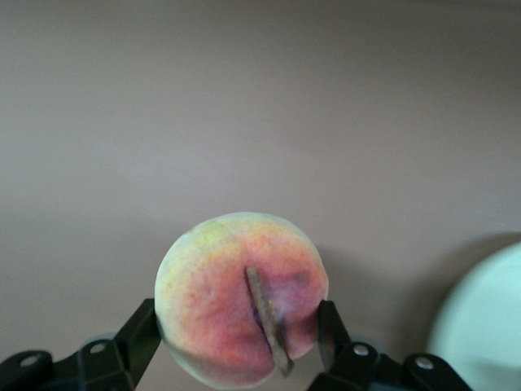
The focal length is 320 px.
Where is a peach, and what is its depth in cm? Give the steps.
Position in the image: (210, 327)
Endpoints: (166, 344), (315, 248)
Size in pixels = √((315 − 166)² + (344 − 248)²) = 177 px
Physical size ≈ 7.9 cm
Distance = focal length × physical size ÷ size in pixels = 320 × 7.9 ÷ 177 = 14.3 cm
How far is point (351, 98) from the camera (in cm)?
28.8
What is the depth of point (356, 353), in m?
0.107
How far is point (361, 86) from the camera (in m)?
0.288
